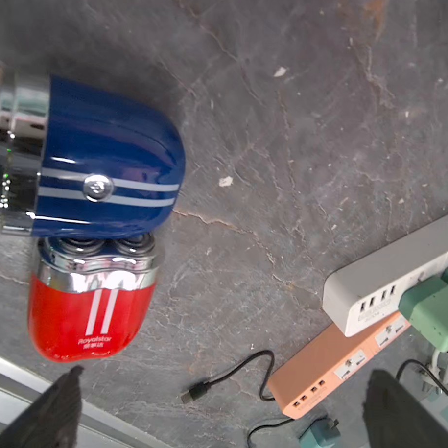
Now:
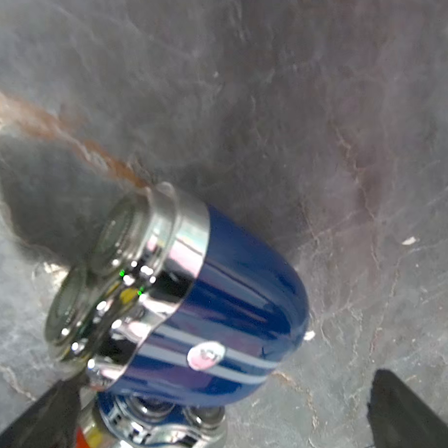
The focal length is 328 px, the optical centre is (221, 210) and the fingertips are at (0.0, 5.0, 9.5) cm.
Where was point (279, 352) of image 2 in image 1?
[171, 177]
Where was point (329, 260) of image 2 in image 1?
[213, 108]
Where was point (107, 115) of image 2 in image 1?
out of view
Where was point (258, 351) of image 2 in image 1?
[143, 177]
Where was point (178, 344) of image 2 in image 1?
[66, 182]
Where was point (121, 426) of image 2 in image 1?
[62, 263]
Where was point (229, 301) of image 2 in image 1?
[93, 141]
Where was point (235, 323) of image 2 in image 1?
[109, 157]
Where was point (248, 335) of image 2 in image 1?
[127, 165]
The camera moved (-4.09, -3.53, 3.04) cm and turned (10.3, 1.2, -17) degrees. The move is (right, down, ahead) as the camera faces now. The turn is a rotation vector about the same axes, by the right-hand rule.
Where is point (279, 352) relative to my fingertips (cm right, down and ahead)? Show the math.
Same point in image 1: (171, 177)
Lens distortion: small, but non-square pixels can throw off triangulation
Depth ≈ 9.5 cm
Right of the camera ≈ 1.7 cm
Down from the camera ≈ 3.9 cm
Offset = (right, down, depth) − fingertips = (1.7, 3.9, 9.5) − (0.0, 5.0, 9.5) = (1.7, -1.1, 0.0) cm
Would closing now pinch that exact spot? maybe
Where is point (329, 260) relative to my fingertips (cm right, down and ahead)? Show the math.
Same point in image 1: (213, 108)
Lens distortion: small
With the camera's turn undone = (213, 108) rotated by (-10.3, -1.2, 17) degrees = (227, 170)
Parallax in x = 227 − 329 = -102 px
Pixels from centre = 227 − 221 = 6 px
Depth = (focal length × move right − pixels from centre × move ahead) / parallax = (328 × (-4.09) − 6 × 3.04) / (-102) = (-1341.52 − 18.24) / (-102) = -1359.76 / (-102) = 13.3 cm
Right of the camera = (x − centre x) × depth / focal length = (329 − 221) × 13.3 / 328 = 4.4 cm
Down from the camera = (y − centre y) × depth / focal length = (260 − 210) × 13.3 / 328 = 2.0 cm
Offset = (right, down, depth) − fingertips = (4.4, 2.0, 13.3) − (0.0, 5.0, 9.5) = (4.4, -3.0, 3.8) cm
Would closing now pinch that exact spot? no
